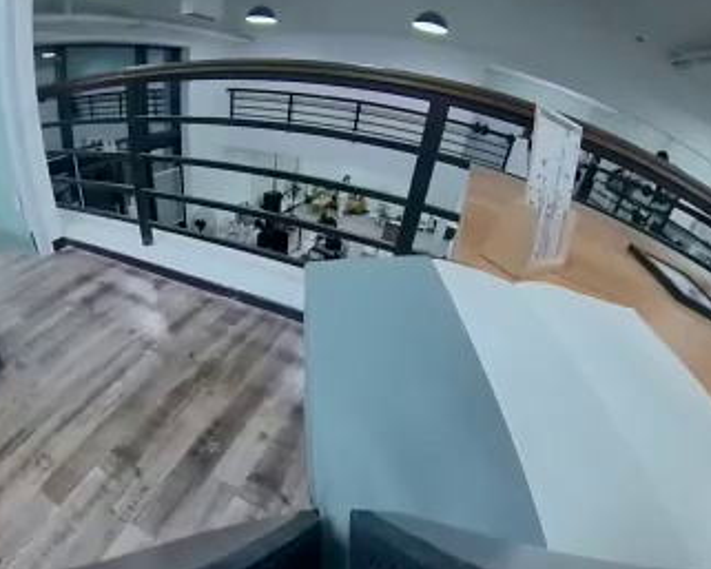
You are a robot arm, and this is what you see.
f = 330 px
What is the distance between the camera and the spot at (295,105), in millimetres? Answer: 6460
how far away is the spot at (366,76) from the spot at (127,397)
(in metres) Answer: 1.314
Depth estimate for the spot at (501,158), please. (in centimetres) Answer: 584.4
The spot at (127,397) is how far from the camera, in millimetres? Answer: 930
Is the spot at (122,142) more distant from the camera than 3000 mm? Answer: Yes
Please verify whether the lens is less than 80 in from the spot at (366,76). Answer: Yes
